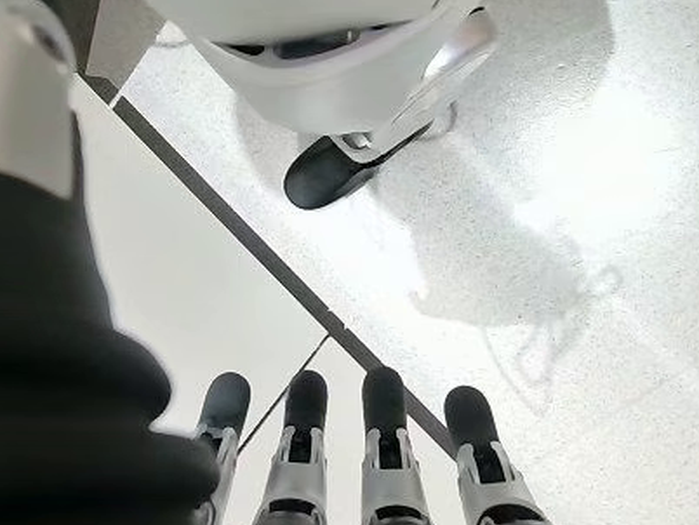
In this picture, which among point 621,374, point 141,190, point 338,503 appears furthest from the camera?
point 621,374

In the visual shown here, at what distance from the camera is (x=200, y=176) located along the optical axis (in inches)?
27.12

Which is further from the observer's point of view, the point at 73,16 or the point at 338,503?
the point at 73,16

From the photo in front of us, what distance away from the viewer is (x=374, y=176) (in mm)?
650

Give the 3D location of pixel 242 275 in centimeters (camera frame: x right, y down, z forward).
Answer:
(-11.2, 1.4, 56.4)

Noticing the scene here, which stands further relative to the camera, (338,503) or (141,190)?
(141,190)

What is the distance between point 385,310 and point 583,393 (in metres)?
0.251

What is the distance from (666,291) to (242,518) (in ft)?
1.683

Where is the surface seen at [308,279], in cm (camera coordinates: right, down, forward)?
(-5.3, 2.1, 69.3)

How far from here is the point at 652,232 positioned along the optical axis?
0.610 m

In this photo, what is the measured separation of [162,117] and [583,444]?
655 millimetres

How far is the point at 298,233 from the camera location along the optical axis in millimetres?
683

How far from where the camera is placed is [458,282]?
2.166 ft

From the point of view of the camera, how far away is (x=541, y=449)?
691 mm

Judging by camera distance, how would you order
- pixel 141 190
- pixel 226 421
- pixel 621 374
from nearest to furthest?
1. pixel 226 421
2. pixel 141 190
3. pixel 621 374

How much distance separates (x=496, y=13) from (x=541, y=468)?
0.534 metres

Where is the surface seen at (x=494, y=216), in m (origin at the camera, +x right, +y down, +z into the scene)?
(0.165, -0.052, 0.634)

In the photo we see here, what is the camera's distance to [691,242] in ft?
1.991

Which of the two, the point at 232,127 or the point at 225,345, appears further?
the point at 232,127

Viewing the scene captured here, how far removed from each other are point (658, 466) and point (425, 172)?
44.3 cm

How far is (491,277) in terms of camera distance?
0.652m

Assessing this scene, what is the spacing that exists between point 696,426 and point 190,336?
57.9cm

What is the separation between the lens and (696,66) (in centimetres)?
57.0
